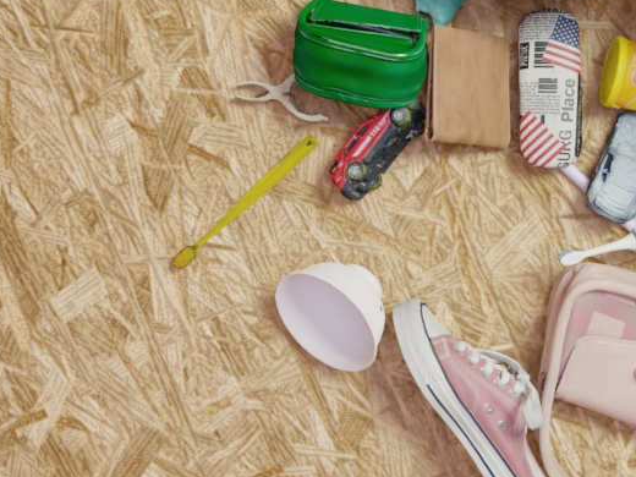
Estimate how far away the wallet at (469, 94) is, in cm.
111.0
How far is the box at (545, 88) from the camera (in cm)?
112.8
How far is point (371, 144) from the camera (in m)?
1.092
